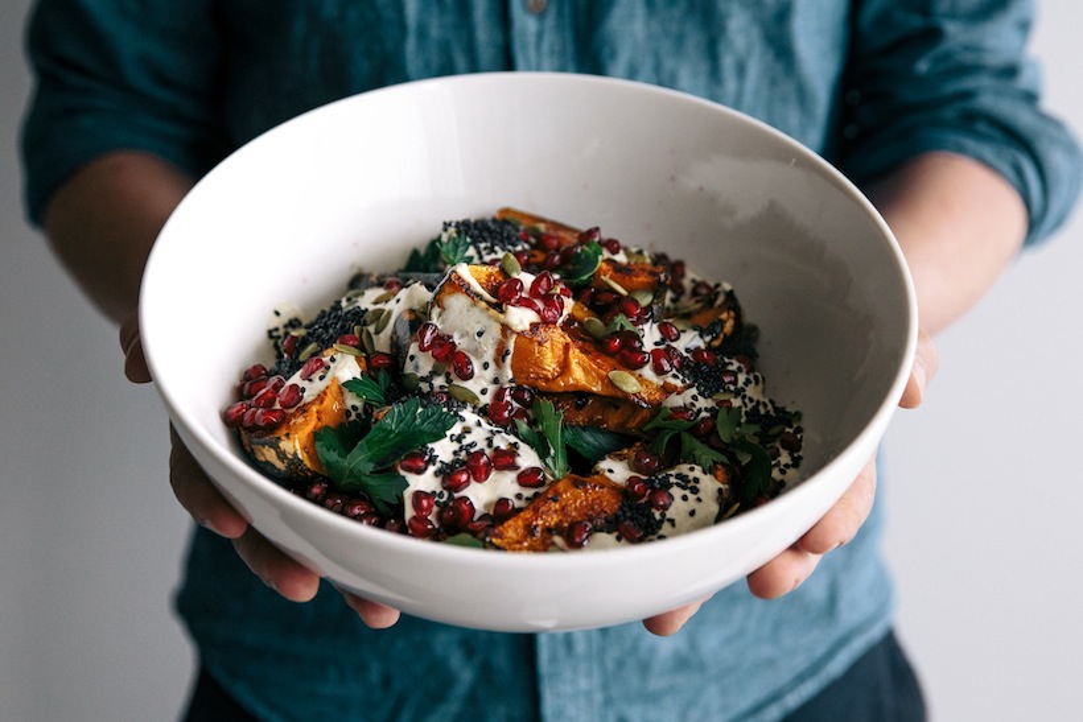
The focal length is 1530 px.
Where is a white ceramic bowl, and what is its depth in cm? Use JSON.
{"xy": [575, 180], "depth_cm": 62.9}
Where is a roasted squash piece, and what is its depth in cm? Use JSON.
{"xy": [573, 367], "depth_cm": 53.1}
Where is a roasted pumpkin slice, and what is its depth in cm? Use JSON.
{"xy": [559, 512], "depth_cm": 49.8}
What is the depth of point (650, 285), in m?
0.58
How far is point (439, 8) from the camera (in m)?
0.67
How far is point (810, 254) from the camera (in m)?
0.58
